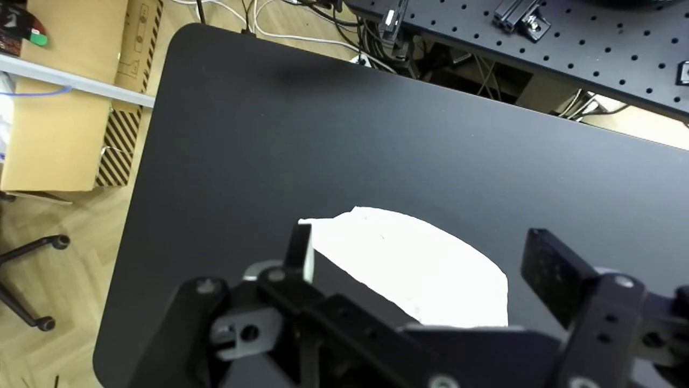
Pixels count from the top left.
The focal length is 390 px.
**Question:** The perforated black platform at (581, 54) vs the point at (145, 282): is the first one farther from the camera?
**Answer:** no

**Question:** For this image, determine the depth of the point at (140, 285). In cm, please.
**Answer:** The point at (140, 285) sits about 71.3 centimetres away.

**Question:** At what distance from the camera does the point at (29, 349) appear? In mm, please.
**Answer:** The camera is 1847 millimetres from the point at (29, 349).

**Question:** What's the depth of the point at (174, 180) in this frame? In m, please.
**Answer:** The camera is 0.682 metres from the point at (174, 180).

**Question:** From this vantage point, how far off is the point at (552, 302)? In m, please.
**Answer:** The point at (552, 302) sits about 0.139 metres away.

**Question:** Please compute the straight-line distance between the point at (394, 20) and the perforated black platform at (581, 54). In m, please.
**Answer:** ~0.233 metres

